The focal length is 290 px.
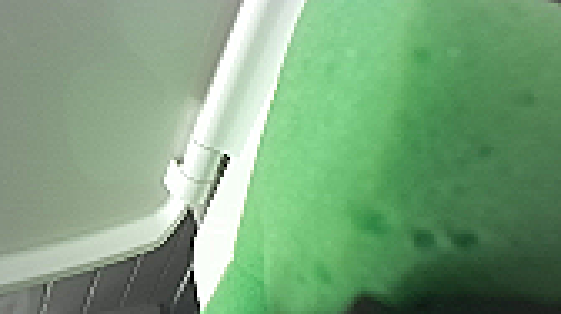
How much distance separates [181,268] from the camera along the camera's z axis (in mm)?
767

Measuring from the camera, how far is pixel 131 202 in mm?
189

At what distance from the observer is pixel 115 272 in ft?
2.084

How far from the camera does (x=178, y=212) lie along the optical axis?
0.197m

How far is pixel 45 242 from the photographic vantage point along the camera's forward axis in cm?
17.2

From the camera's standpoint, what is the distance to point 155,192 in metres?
0.194

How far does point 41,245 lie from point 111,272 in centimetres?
53.9

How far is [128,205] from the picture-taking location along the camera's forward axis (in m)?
0.189

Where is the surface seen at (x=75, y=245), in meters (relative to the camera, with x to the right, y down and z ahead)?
(-0.120, 0.052, 0.176)

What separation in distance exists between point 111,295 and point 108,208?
624 mm

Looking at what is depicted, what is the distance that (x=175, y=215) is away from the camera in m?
0.197

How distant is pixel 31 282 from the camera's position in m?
0.160

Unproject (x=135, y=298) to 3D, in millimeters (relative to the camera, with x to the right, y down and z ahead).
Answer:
(-343, 348, 725)

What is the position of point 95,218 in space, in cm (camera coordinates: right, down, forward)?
(-11.1, 3.7, 18.1)
